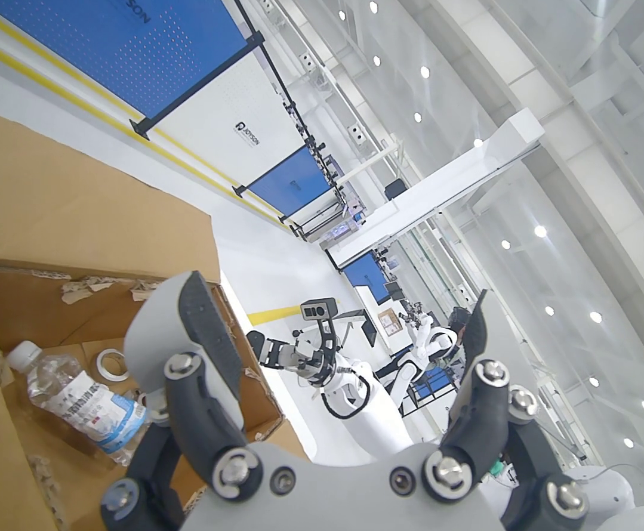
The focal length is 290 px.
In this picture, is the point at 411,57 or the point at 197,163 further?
the point at 411,57

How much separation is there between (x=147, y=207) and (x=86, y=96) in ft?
7.30

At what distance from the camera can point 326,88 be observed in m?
8.09

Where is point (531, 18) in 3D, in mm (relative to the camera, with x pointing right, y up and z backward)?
(4510, 5418, -5638)

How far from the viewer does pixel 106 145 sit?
6.115 feet

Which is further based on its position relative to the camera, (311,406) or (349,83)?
(349,83)

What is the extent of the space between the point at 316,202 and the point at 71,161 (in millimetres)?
5031

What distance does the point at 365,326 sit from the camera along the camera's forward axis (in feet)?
8.50

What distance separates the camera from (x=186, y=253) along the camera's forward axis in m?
0.41

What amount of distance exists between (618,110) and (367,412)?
8.76 metres

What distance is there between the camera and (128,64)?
186.4 centimetres

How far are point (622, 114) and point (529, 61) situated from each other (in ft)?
7.64

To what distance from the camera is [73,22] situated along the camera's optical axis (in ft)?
5.04

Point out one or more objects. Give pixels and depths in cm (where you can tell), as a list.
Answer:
- ring [111, 364]
- bottle [76, 402]: 29.9 cm

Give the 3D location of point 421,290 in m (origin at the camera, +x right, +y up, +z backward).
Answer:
(2.960, -0.737, -8.305)

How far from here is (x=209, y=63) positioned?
210.1cm

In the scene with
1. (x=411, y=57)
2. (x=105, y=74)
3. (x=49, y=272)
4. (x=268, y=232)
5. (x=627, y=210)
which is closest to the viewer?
(x=49, y=272)

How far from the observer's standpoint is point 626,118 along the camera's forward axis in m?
5.25
